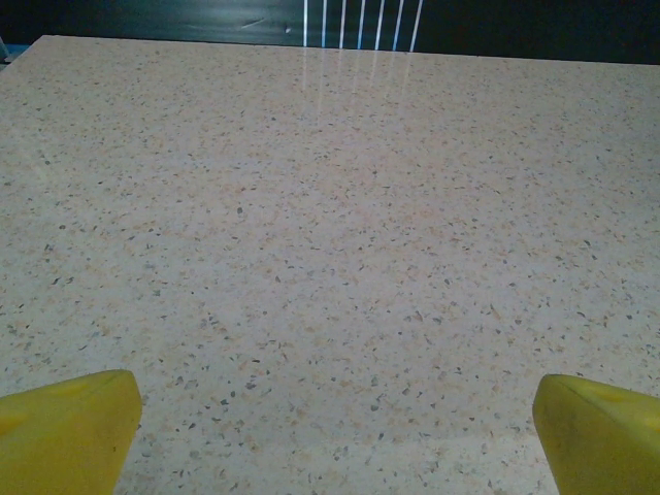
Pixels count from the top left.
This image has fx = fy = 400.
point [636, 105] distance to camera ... 36.5 centimeters
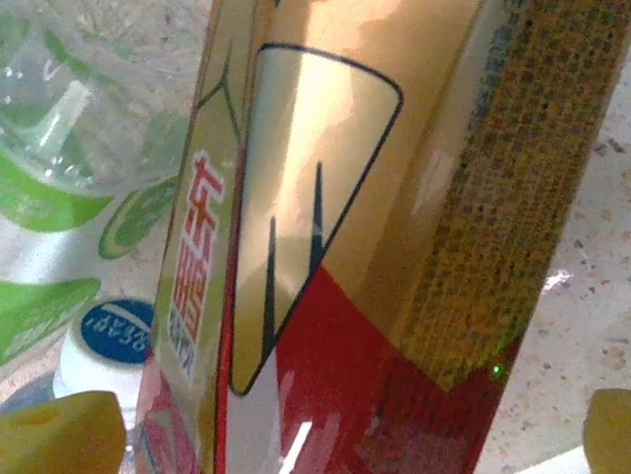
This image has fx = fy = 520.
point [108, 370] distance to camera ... 13.1 centimeters
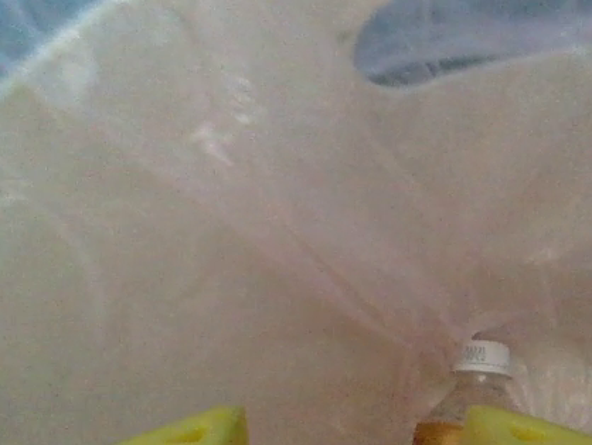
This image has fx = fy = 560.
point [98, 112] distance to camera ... 9.6 centimeters
